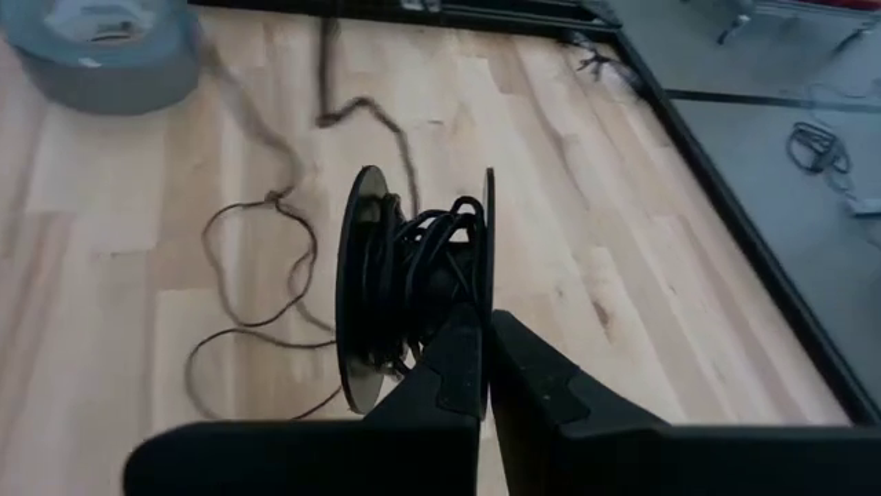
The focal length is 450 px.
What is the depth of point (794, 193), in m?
2.02
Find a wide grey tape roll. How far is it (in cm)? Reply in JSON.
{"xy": [108, 54], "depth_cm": 35.0}
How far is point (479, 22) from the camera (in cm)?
58.9
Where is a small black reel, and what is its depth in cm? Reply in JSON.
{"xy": [415, 263], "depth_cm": 12.2}
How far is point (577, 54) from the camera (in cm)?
63.0
